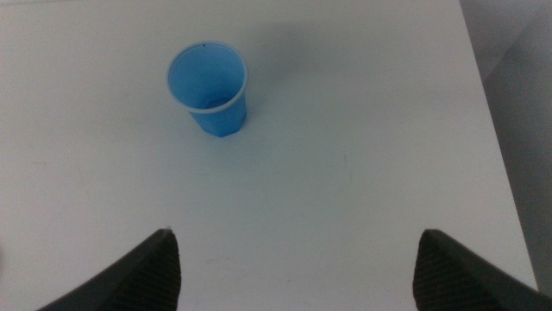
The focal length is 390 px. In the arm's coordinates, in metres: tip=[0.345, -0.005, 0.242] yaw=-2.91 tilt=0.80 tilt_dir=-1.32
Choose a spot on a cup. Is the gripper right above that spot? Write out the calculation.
Cup: at (209, 86)
Where the gripper would land: below the image
Error right in the image ~ -0.080 m
Error up in the image ~ 0.216 m
Image right, in the arm's axes = (cos(yaw), sin(yaw)) = (cos(-2.91), sin(-2.91)) = (-0.973, -0.230)
Image up, in the arm's axes = (-sin(yaw), cos(yaw)) = (0.230, -0.973)
Move = error right * image right + error up * image up = -0.080 * (-0.973, -0.230) + 0.216 * (0.230, -0.973) = (0.128, -0.192) m
Target = tip + move = (0.345, -0.005) + (0.128, -0.192) = (0.473, -0.197) m
Length of the move = sqrt(0.128**2 + (-0.192)**2) = 0.231 m
Lined up (within 0.02 m)? 0.231 >= 0.02, so no
